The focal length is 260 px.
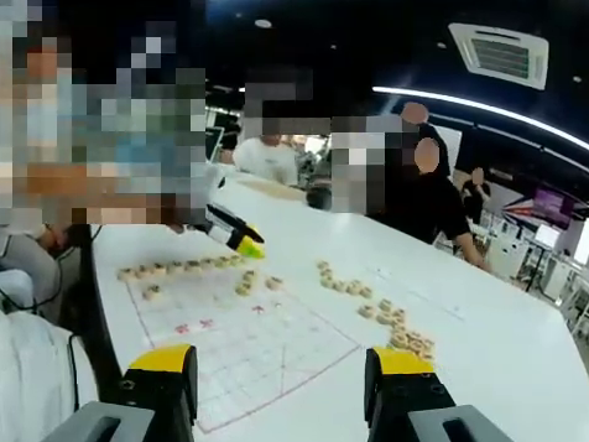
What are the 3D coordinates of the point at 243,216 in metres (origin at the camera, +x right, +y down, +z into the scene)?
(-0.162, -0.016, 0.817)

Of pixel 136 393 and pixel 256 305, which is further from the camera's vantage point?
pixel 256 305

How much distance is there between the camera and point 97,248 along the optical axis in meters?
0.390

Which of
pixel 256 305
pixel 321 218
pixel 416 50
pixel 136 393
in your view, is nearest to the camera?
pixel 136 393

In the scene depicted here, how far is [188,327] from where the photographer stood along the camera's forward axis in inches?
11.46

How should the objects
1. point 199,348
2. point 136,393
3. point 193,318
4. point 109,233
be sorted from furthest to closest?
point 109,233, point 193,318, point 199,348, point 136,393

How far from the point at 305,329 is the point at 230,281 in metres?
0.154

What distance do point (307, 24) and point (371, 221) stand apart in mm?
2842

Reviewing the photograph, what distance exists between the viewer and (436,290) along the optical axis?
0.591 metres

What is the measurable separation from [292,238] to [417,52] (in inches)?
125.37

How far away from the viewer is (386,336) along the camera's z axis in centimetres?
37.1

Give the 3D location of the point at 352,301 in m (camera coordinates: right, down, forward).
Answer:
(0.108, 0.148, 0.460)

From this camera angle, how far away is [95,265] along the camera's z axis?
0.339 m

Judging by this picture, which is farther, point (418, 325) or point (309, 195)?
point (309, 195)

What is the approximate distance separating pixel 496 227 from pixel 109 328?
18.602 feet

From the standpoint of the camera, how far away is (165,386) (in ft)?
0.217

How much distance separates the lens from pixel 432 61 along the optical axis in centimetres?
252.6

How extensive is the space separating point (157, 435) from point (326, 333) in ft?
1.101

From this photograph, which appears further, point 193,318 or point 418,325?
point 418,325

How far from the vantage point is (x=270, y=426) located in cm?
18.7

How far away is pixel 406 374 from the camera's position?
0.258ft

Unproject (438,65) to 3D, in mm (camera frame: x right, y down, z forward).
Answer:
(1886, -2014, 2549)

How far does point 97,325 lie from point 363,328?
1.263 ft
